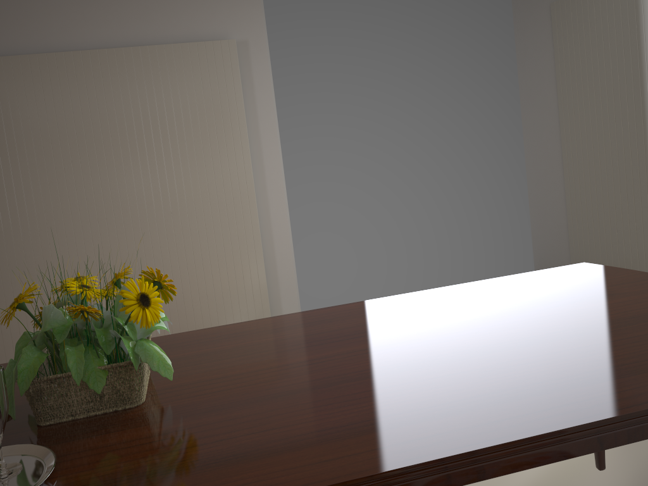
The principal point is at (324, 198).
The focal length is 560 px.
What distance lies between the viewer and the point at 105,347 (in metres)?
0.93

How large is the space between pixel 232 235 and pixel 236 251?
0.12 metres

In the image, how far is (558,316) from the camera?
3.75ft

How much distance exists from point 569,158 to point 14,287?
368cm

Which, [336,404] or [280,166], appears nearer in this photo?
[336,404]

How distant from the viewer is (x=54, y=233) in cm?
353

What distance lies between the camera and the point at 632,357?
2.99ft

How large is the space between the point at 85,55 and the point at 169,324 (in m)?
1.81

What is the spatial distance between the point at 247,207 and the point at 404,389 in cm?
296

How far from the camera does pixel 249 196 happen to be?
3.77m

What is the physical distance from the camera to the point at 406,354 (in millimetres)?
1038

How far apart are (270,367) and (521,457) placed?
49 cm

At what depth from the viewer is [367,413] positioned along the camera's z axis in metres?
0.83

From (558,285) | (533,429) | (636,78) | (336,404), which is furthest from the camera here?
(636,78)

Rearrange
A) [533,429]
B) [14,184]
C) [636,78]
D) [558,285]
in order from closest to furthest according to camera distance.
[533,429]
[558,285]
[636,78]
[14,184]

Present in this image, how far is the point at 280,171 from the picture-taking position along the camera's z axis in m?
3.88

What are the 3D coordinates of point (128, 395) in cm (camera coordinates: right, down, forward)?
(-33, 33, 94)

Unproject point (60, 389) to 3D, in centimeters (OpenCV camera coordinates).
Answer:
(-43, 31, 91)

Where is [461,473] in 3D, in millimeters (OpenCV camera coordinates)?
(171, 341, 695)

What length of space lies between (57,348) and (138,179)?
2756 millimetres

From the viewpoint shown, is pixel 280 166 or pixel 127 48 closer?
pixel 127 48

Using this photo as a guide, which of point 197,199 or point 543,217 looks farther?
point 543,217

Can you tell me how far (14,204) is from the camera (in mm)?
3474
